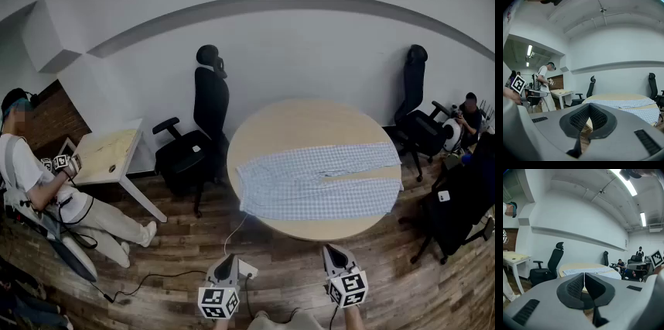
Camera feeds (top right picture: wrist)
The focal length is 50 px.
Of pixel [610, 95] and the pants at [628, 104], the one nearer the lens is the pants at [628, 104].
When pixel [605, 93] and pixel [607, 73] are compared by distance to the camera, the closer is pixel [605, 93].
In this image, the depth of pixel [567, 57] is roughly 1.727 m.
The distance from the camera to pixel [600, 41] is 1.200 m.
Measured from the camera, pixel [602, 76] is 1.334 m away.
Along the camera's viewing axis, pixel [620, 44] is 0.905 m out.
